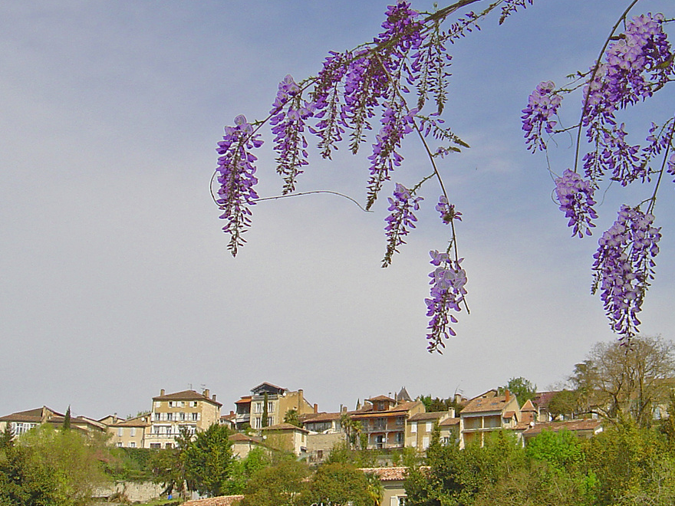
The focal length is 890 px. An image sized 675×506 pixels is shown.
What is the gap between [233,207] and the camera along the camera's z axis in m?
3.17

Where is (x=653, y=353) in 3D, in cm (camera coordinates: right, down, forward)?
(1778, 568, 4890)

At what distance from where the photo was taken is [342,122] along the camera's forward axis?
3.32 metres

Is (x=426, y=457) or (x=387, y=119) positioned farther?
(x=426, y=457)

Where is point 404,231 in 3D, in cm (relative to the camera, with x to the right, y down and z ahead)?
(23, -7, 296)

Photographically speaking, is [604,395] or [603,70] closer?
[603,70]

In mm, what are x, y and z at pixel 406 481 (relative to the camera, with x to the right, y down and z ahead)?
(3537, 11600, 45203)

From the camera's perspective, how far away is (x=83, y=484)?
7297 centimetres

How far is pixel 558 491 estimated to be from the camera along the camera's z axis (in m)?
41.9

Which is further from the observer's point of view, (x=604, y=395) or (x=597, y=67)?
(x=604, y=395)

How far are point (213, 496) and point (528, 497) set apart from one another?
42895mm

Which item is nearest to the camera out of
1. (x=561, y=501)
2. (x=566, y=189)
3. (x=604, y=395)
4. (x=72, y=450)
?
(x=566, y=189)

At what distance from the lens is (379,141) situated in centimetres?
323

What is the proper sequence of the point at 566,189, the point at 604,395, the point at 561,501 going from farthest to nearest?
the point at 604,395 → the point at 561,501 → the point at 566,189

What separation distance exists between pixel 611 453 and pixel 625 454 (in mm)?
1494

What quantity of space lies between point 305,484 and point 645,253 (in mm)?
50046

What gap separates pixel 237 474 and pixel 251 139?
7771 cm

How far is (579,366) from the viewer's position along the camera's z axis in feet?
191

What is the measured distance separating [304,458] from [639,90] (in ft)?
226

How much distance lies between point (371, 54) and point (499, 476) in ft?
141

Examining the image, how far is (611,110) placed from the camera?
3.15 metres

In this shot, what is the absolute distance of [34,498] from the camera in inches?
2457

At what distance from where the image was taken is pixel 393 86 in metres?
3.28
